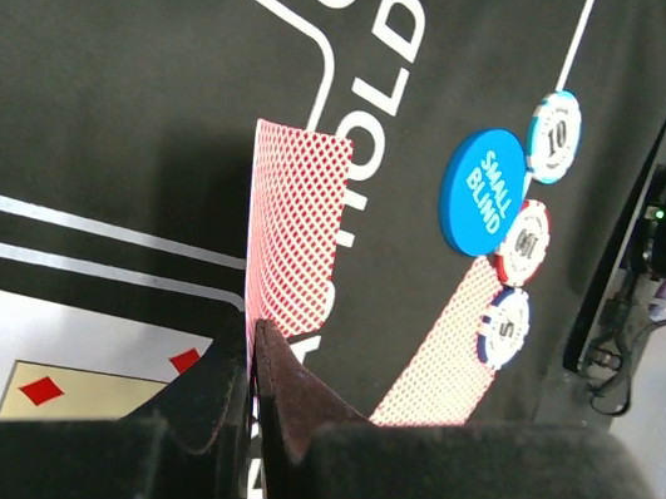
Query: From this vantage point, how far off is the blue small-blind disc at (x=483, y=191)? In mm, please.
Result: I'd estimate 220 millimeters.
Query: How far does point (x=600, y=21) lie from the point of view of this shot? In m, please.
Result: Around 0.260 meters.
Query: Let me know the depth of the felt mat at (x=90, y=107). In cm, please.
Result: Around 11.6 centimeters.
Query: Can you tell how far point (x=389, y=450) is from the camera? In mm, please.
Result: Close to 33 millimeters.
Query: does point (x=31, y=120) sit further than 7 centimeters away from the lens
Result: Yes.
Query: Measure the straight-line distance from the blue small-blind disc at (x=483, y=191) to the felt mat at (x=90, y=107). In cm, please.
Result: roughly 15.3 centimeters
